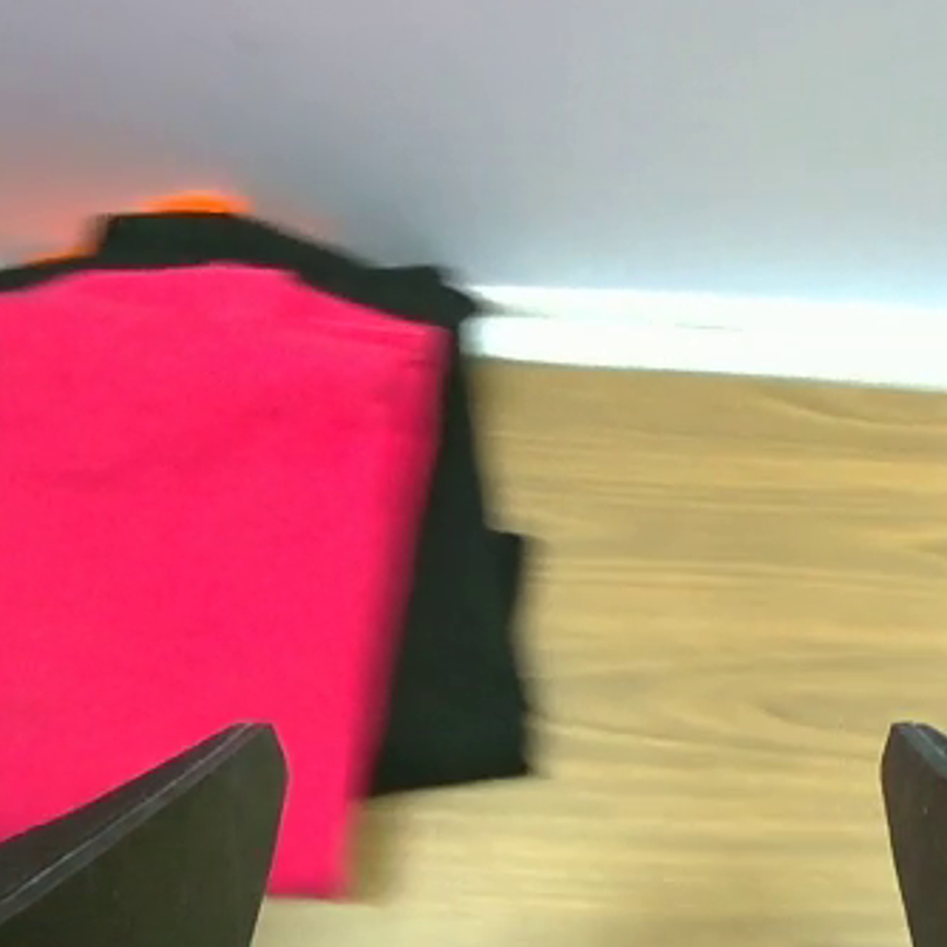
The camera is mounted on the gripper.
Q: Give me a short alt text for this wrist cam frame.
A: Gripper over fabric items on a wood-look floor
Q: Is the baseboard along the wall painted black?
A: No, it's white.
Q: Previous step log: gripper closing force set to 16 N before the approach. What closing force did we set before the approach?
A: 16 N
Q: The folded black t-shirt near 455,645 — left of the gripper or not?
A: yes
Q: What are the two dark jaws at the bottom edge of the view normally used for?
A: They're used to grip and pick up objects.
